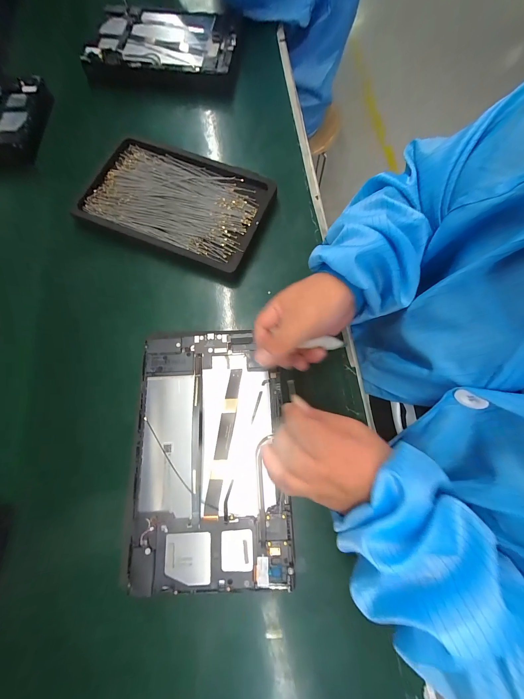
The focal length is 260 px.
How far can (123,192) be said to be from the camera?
0.360 meters

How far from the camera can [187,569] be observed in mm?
240

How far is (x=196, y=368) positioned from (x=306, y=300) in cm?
14.2

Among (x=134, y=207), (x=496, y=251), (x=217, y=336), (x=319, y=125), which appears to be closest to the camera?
(x=496, y=251)

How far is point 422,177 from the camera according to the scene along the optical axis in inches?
9.12

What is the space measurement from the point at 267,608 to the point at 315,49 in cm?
96.2

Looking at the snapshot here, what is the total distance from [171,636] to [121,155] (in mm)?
577

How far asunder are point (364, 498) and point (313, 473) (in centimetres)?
3.9

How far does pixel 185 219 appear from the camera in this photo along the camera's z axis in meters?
0.348

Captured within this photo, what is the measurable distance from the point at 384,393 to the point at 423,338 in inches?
3.08

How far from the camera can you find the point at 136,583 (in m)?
0.235

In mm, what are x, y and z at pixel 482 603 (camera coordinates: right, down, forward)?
(127, 147, 152)

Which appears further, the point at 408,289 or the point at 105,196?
the point at 105,196

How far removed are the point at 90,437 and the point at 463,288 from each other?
0.394 metres

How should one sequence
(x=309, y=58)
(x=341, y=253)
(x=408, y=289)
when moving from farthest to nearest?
(x=309, y=58)
(x=408, y=289)
(x=341, y=253)

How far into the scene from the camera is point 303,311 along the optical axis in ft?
0.719

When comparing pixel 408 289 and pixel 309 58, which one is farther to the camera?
pixel 309 58

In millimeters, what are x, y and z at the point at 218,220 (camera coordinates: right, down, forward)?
(-58, -170, 346)

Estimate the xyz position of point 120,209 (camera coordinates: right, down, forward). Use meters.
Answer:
(-0.192, -0.190, 0.356)

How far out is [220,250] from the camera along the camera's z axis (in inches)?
13.42

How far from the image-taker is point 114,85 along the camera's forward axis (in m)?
0.440

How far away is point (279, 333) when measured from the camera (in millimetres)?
225
